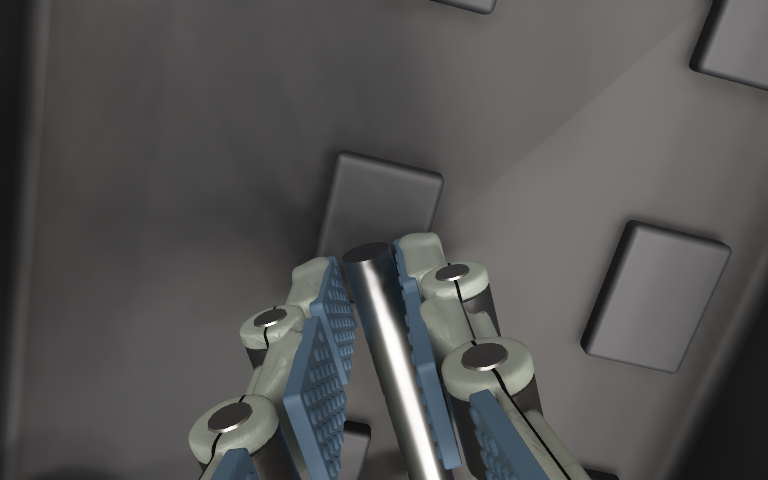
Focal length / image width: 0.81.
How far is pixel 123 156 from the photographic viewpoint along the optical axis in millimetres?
183

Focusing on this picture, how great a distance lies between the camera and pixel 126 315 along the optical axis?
0.200 m

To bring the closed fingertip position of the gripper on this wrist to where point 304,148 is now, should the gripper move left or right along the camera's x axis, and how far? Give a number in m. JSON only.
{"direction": "left", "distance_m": 0.021}

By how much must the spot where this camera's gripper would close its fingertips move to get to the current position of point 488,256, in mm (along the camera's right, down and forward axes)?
(35, -15, 26)

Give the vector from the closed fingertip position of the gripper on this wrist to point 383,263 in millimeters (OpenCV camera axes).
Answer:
(2, -13, 1)

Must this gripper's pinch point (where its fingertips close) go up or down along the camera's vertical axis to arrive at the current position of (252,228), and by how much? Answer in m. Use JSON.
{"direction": "up", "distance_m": 0.023}

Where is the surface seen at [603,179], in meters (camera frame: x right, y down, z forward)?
(0.066, -0.018, 0.188)

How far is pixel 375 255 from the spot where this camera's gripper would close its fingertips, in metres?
0.016

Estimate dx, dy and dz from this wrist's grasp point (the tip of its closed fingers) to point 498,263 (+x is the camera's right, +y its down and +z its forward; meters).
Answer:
(0.038, -0.012, 0.027)

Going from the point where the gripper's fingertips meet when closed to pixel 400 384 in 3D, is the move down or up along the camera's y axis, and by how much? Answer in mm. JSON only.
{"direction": "down", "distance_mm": 22}

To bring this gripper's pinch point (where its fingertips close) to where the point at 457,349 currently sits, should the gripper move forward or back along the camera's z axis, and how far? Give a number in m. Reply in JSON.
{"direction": "back", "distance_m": 0.055}

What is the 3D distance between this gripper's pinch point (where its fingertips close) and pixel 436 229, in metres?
0.037

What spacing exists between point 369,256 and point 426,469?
0.070 metres

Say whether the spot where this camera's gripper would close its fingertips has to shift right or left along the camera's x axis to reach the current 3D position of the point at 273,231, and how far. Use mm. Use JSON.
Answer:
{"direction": "left", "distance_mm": 31}

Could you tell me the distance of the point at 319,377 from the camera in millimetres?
131

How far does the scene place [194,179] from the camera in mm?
186

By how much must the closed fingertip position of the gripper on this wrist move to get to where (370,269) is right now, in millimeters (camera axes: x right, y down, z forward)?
(-1, -12, 0)

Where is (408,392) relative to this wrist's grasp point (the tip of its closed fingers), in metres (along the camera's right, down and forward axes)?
(0.010, 0.025, 0.013)
